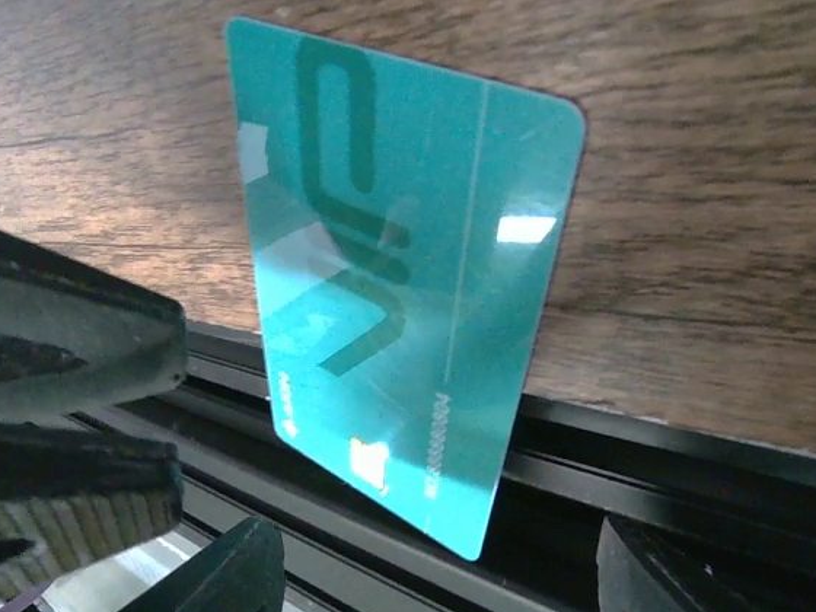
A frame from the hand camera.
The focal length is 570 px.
[request] How distant is the teal card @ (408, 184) from the gripper fingertips? Roughly is fine. Use a full sentence.
[reply] The distance separating the teal card from the fingertips is 6cm.
